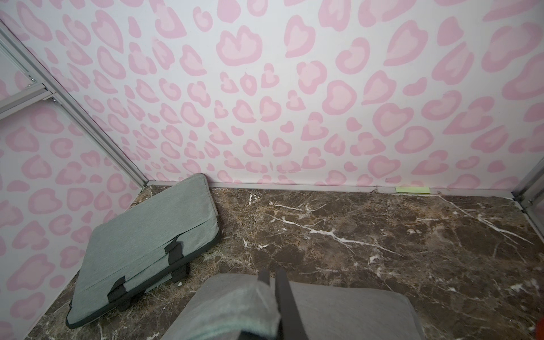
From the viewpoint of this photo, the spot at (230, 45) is 0.39 m away.
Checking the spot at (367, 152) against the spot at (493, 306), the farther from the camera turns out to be the spot at (367, 152).
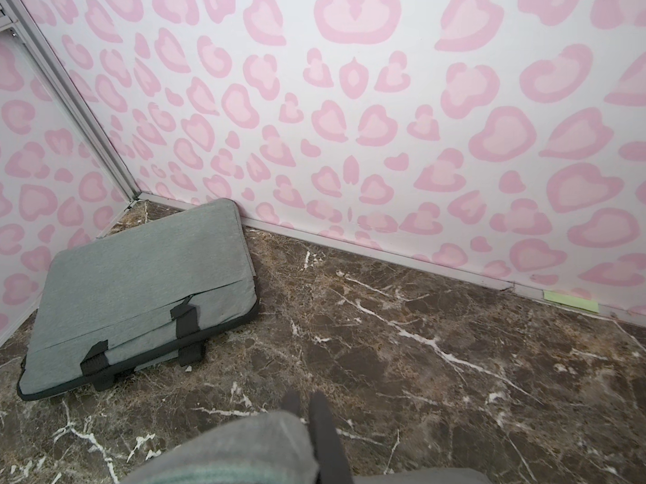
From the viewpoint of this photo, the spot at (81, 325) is 0.49 m away.
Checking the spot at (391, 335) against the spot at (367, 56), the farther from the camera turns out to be the spot at (391, 335).
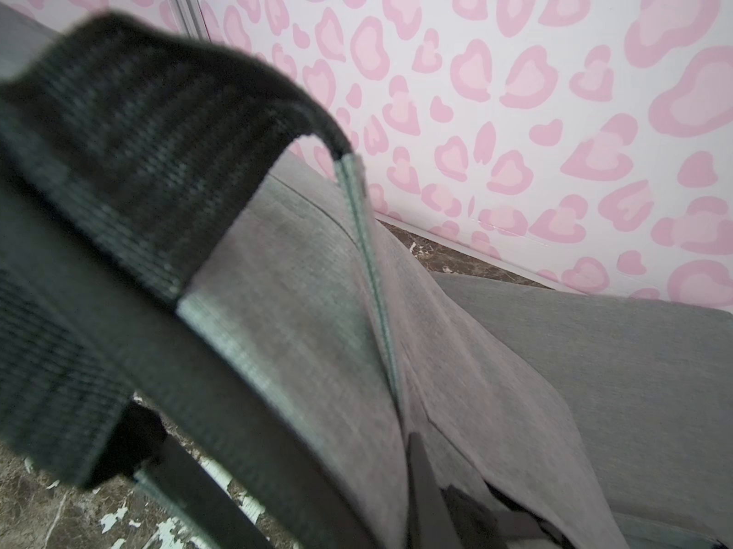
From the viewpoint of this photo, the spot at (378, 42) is 0.44 m away.
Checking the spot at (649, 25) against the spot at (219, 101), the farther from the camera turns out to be the spot at (649, 25).
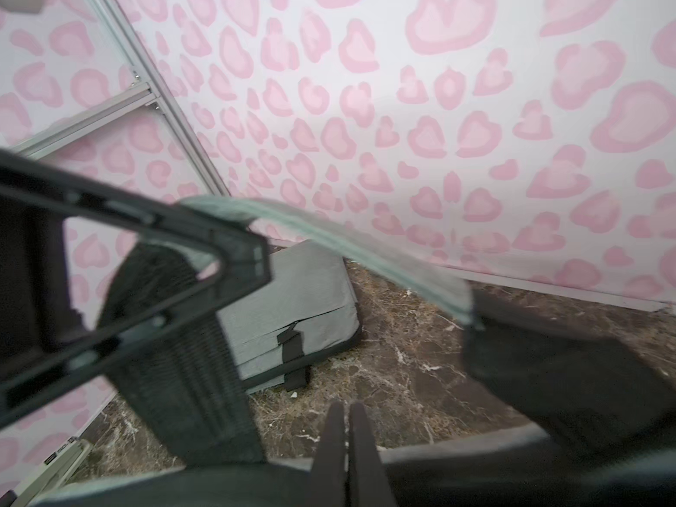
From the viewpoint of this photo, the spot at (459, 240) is 0.53 m away.
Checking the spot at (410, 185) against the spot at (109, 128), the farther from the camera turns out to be the spot at (109, 128).
